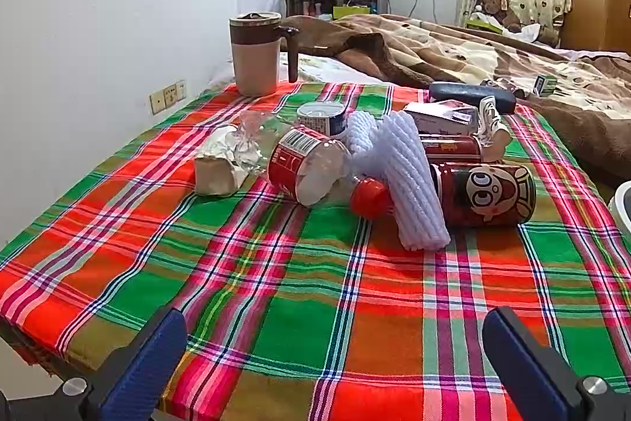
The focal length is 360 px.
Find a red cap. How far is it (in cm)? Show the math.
Location: (371, 202)
Opposite edges: (362, 180), (376, 218)
Size in the image = √((376 - 362)² + (218 - 180)²) = 40 px
Physical size ≈ 3.0 cm
Depth = focal length · physical size / size in the image = 360 · 3.0 / 40 = 27.0 cm
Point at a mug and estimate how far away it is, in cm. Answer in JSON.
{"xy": [258, 36], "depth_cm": 51.2}
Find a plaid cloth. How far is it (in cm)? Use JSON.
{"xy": [333, 340], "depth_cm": 19.3}
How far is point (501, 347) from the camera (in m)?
0.091
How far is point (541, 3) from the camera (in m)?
2.127
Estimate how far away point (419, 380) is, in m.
0.165
